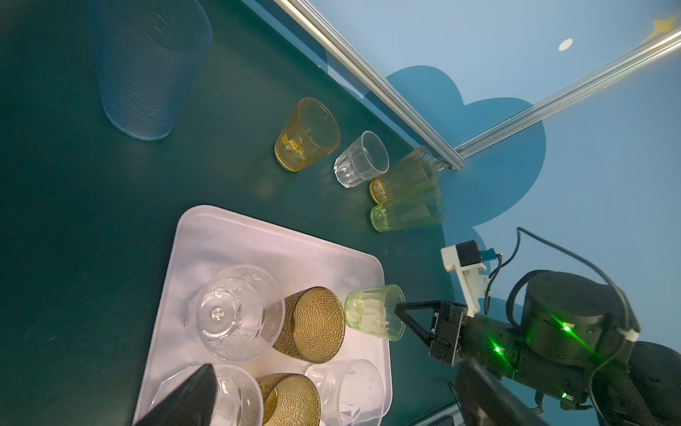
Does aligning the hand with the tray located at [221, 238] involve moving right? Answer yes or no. No
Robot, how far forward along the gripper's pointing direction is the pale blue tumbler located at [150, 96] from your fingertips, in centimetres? 19.3 centimetres
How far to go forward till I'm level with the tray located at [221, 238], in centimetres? 21.1 centimetres
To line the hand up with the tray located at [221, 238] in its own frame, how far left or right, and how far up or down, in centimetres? 14.3 centimetres to the left; 5.4 centimetres down
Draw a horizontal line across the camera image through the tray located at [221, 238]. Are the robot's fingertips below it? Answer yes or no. Yes
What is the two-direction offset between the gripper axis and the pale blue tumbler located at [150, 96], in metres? 0.170 metres to the left; 0.096 metres up
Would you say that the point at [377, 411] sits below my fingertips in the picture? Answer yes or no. Yes
